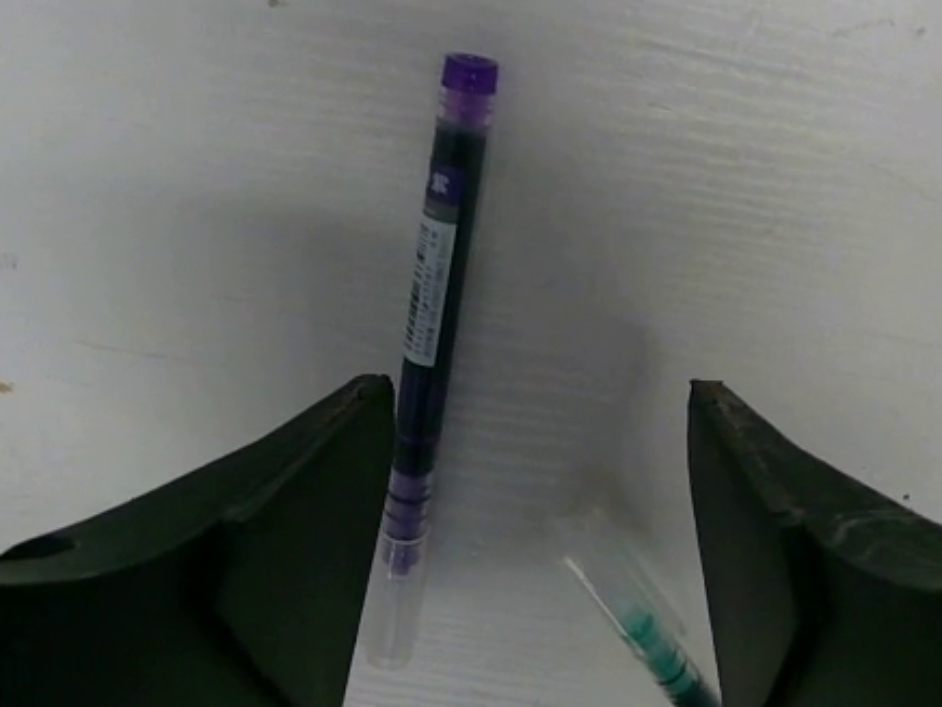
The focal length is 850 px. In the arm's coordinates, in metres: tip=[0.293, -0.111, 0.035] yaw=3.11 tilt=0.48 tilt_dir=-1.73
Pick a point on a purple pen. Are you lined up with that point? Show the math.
Purple pen: pixel (439, 295)
Going straight down, the gripper lands at: (533, 339)
Offset right in the picture: about -0.017 m
Offset up in the picture: about 0.013 m
Picture right, in the arm's axes = (cos(yaw), sin(yaw)) = (cos(3.11), sin(3.11)) = (-1.000, 0.032)
Picture up, in the arm's axes = (-sin(yaw), cos(yaw)) = (-0.032, -1.000)
Move = offset right * picture right + offset up * picture up = -0.017 * (-1.000, 0.032) + 0.013 * (-0.032, -1.000) = (0.017, -0.014) m
Target = tip + move = (0.293, -0.111) + (0.017, -0.014) = (0.310, -0.125) m
Distance to move = sqrt(0.017^2 + (-0.014)^2) = 0.022 m
Lined up (within 0.02 m)? 0.022 >= 0.02, so no
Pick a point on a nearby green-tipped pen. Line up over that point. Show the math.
Nearby green-tipped pen: pixel (660, 654)
Going straight down, the gripper lands at: (533, 339)
Offset right in the picture: about 0.029 m
Offset up in the picture: about -0.082 m
Picture right, in the arm's axes = (cos(yaw), sin(yaw)) = (cos(3.11), sin(3.11)) = (-1.000, 0.032)
Picture up, in the arm's axes = (-sin(yaw), cos(yaw)) = (-0.032, -1.000)
Move = offset right * picture right + offset up * picture up = 0.029 * (-1.000, 0.032) + (-0.082) * (-0.032, -1.000) = (-0.026, 0.083) m
Target = tip + move = (0.293, -0.111) + (-0.026, 0.083) = (0.267, -0.028) m
Distance to move = sqrt((-0.026)^2 + 0.083^2) = 0.087 m
Lined up before moving (within 0.02 m)? 0.087 >= 0.02, so no
